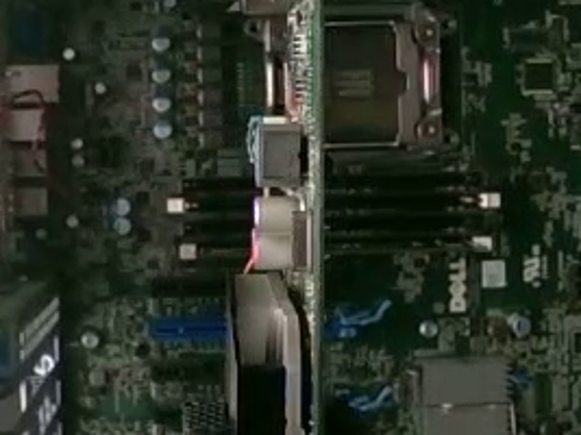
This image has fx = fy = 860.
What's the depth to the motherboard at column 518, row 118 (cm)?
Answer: 42.5 cm
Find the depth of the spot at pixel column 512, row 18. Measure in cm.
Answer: 42.1 cm
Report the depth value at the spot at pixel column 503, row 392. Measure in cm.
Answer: 43.0 cm
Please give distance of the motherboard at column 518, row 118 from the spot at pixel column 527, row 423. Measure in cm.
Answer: 15.1 cm
